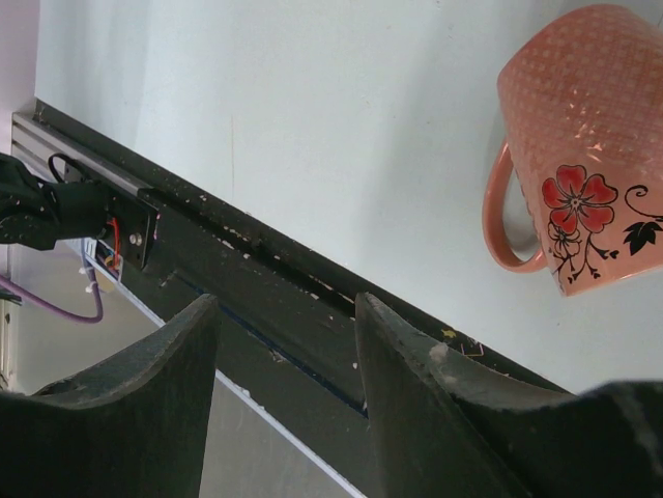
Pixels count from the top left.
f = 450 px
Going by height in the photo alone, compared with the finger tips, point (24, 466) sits lower.
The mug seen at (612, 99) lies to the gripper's right.
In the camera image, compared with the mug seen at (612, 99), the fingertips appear lower.
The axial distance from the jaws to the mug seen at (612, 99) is 5.9 cm.
